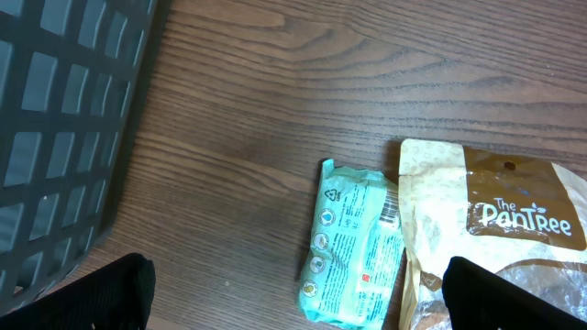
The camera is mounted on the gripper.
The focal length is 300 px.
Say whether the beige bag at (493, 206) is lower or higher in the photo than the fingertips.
higher
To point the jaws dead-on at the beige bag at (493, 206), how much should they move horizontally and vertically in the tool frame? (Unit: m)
0.134 to the right, then 0.040 down
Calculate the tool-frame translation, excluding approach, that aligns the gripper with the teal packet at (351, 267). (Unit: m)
0.044 to the right, then 0.096 down
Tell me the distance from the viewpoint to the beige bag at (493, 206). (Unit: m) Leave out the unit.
0.198
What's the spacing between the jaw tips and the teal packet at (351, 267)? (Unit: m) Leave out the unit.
0.145
